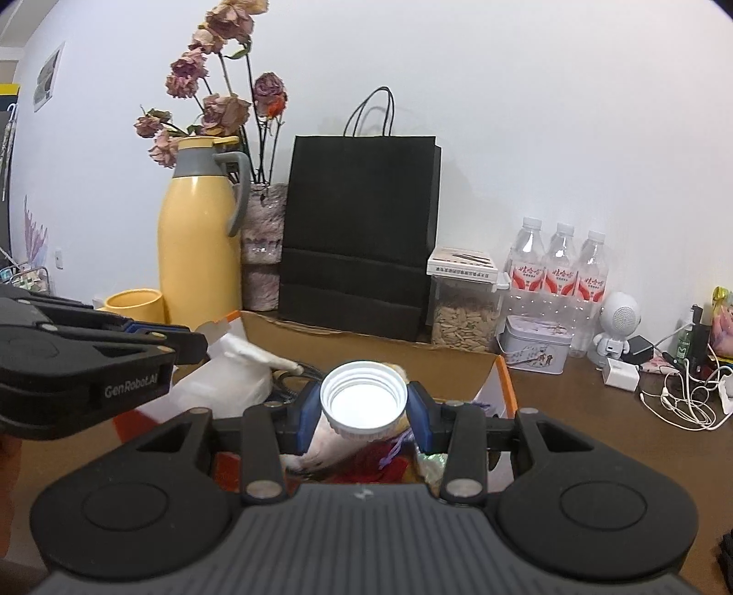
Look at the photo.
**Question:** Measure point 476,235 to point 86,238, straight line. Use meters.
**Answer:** roughly 1.328 meters

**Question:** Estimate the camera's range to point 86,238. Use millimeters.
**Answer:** roughly 967 millimeters

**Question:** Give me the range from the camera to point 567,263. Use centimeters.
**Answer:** roughly 51.2 centimeters

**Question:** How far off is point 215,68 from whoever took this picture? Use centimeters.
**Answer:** roughly 62.8 centimeters

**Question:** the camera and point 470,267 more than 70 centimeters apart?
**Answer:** no

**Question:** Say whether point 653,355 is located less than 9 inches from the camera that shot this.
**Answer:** no

